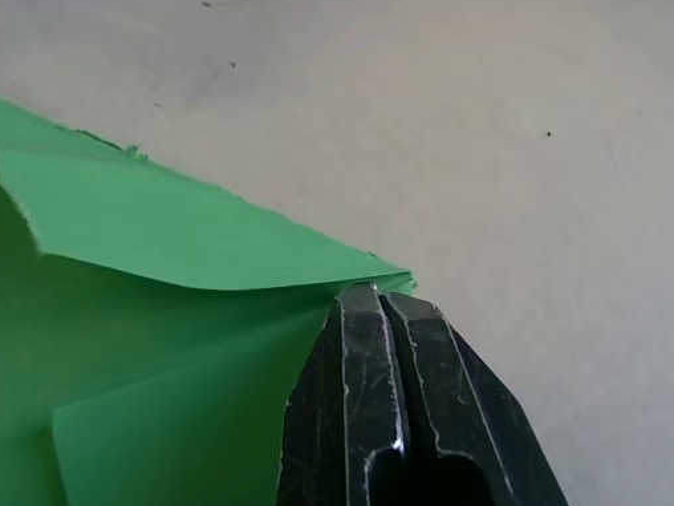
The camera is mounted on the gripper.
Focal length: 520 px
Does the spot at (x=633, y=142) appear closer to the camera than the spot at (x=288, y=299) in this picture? no
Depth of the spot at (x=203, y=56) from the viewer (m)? 0.14
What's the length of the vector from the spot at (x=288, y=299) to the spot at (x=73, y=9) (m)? 0.11
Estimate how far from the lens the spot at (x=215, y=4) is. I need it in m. 0.15
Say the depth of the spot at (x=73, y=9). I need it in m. 0.15
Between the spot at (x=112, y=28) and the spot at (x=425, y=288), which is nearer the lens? spot at (x=425, y=288)
